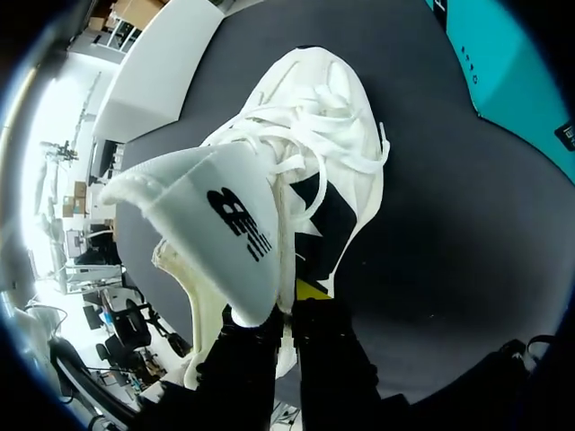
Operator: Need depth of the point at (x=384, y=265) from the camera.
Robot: 14 cm
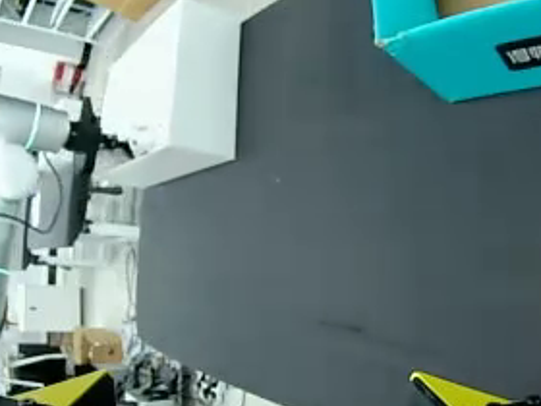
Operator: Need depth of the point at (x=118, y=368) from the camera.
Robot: 236 cm
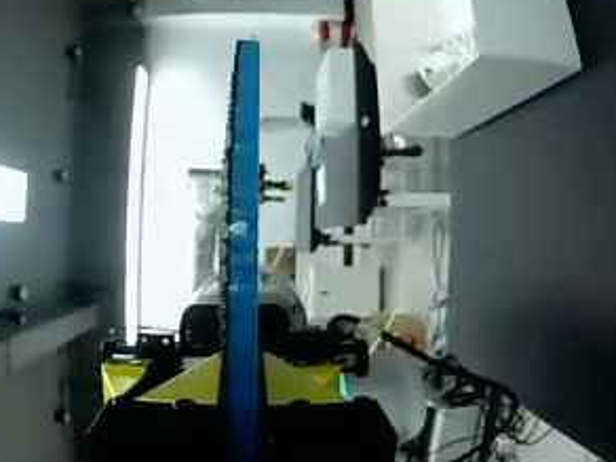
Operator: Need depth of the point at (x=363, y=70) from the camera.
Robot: 166 cm
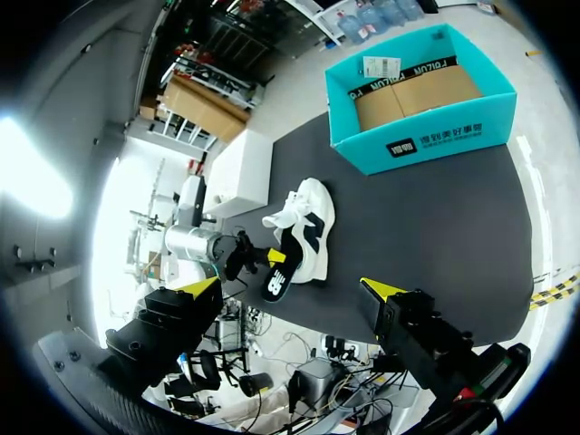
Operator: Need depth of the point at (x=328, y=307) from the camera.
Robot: 45 cm
